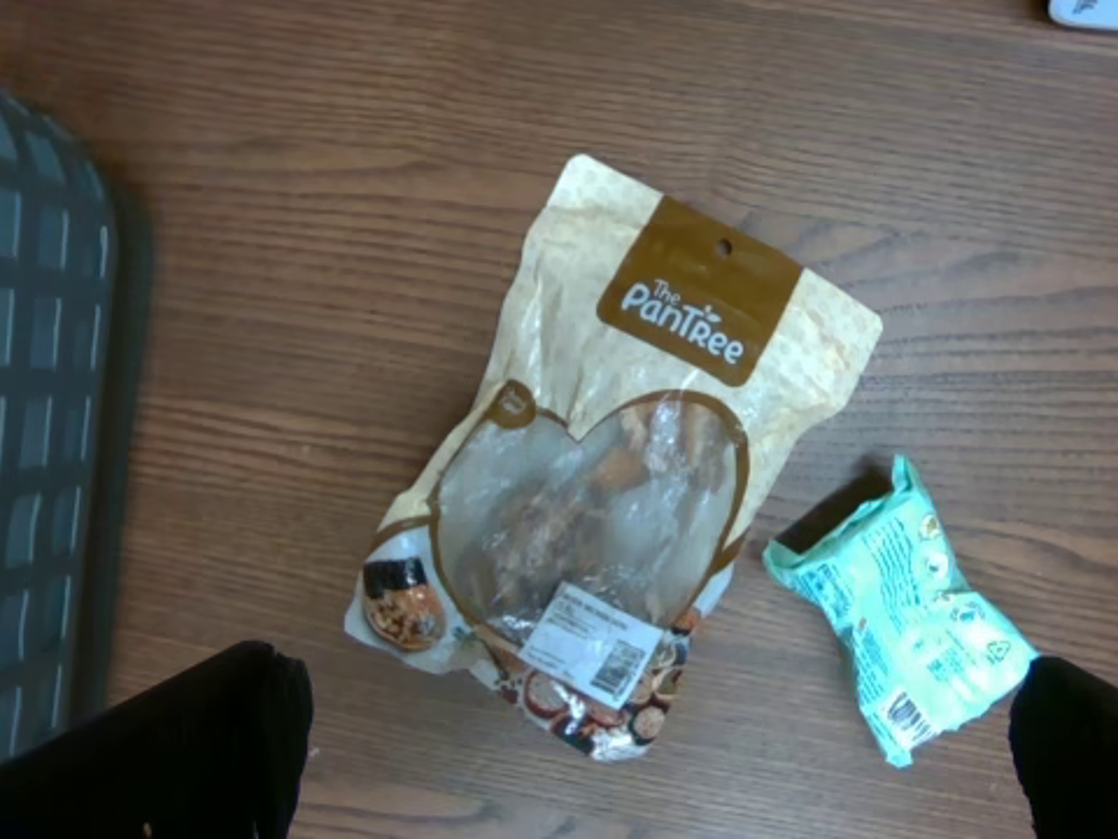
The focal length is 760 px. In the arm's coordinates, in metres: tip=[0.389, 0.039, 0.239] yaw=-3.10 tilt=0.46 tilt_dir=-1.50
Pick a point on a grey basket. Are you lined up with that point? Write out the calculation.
Grey basket: pixel (10, 229)
Going straight down, the gripper lands at: (657, 504)
Gap right in the picture ≈ -0.216 m
Gap up in the picture ≈ 0.096 m
Picture right, in the arm's axes = (cos(yaw), sin(yaw)) = (cos(-3.10), sin(-3.10)) = (-0.999, -0.042)
Picture up, in the arm's axes = (-sin(yaw), cos(yaw)) = (0.042, -0.999)
Move = gap right * picture right + gap up * picture up = -0.216 * (-0.999, -0.042) + 0.096 * (0.042, -0.999) = (0.220, -0.087) m
Goal = tip + move = (0.389, 0.039) + (0.220, -0.087) = (0.609, -0.048) m
Length of the move = sqrt(0.220^2 + (-0.087)^2) = 0.237 m
Lined up (within 0.02 m)? 0.237 >= 0.02, so no
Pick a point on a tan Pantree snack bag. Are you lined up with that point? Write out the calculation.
Tan Pantree snack bag: pixel (683, 348)
Going straight down, the gripper lands at: (657, 504)
Gap right in the picture ≈ 0.010 m
Gap up in the picture ≈ 0.064 m
Picture right, in the arm's axes = (cos(yaw), sin(yaw)) = (cos(-3.10), sin(-3.10)) = (-0.999, -0.042)
Picture up, in the arm's axes = (-sin(yaw), cos(yaw)) = (0.042, -0.999)
Move = gap right * picture right + gap up * picture up = 0.010 * (-0.999, -0.042) + 0.064 * (0.042, -0.999) = (-0.007, -0.064) m
Goal = tip + move = (0.389, 0.039) + (-0.007, -0.064) = (0.382, -0.025) m
Length of the move = sqrt((-0.007)^2 + (-0.064)^2) = 0.064 m
Lined up (within 0.02 m)? 0.064 >= 0.02, so no
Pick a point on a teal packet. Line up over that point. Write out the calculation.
Teal packet: pixel (942, 653)
Going straight down, the gripper lands at: (657, 504)
Gap right in the picture ≈ 0.119 m
Gap up in the picture ≈ -0.060 m
Picture right, in the arm's axes = (cos(yaw), sin(yaw)) = (cos(-3.10), sin(-3.10)) = (-0.999, -0.042)
Picture up, in the arm's axes = (-sin(yaw), cos(yaw)) = (0.042, -0.999)
Move = gap right * picture right + gap up * picture up = 0.119 * (-0.999, -0.042) + (-0.060) * (0.042, -0.999) = (-0.121, 0.055) m
Goal = tip + move = (0.389, 0.039) + (-0.121, 0.055) = (0.268, 0.094) m
Length of the move = sqrt((-0.121)^2 + 0.055^2) = 0.133 m
Lined up before the move (within 0.02 m)? 0.133 >= 0.02, so no
